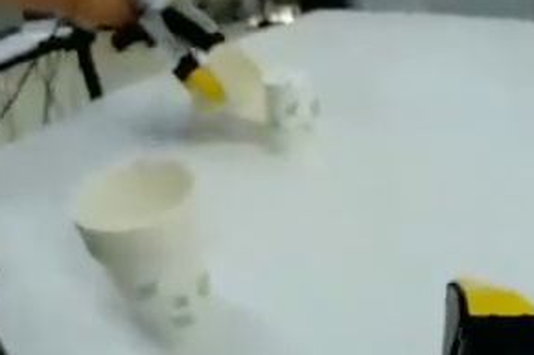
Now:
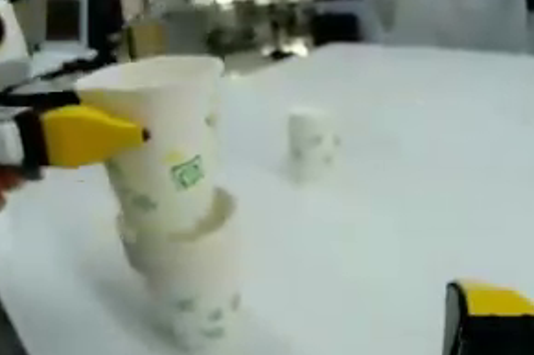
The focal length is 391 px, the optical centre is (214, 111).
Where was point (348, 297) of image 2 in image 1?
[329, 277]
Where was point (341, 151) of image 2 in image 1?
[323, 121]
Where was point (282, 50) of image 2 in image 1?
[269, 19]
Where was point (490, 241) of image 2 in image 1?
[480, 215]
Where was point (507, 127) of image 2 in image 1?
[496, 94]
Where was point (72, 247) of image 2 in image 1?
[49, 231]
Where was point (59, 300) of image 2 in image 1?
[35, 288]
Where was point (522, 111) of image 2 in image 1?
[511, 76]
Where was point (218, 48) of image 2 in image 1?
hidden
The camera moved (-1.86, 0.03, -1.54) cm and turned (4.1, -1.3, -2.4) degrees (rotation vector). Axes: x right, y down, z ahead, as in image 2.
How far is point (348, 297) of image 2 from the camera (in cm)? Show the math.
Same point in image 1: (329, 277)
Lens distortion: too large to triangulate
Depth ≈ 25.5 cm
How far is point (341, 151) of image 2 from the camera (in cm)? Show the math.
Same point in image 1: (323, 121)
Lens distortion: small
Without the rotation = (323, 121) rotated by (-4.1, 1.3, 2.4) degrees = (332, 154)
Shift in x = 332 - 341 = -9 px, too small to triangulate
Depth ≈ 49.8 cm
